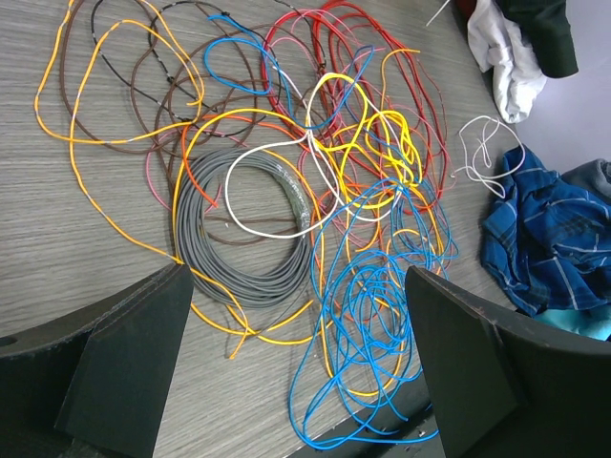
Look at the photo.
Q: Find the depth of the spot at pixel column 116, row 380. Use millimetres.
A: It's roughly 90 mm from the lens.
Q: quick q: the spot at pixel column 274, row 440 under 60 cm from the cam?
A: yes
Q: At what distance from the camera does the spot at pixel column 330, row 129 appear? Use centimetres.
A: About 36.6 cm from the camera.
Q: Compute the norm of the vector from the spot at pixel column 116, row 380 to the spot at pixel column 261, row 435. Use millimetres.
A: It comes to 196 mm.
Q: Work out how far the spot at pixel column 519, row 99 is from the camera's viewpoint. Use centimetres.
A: Estimated at 60.5 cm.
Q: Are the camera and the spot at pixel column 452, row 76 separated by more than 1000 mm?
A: no
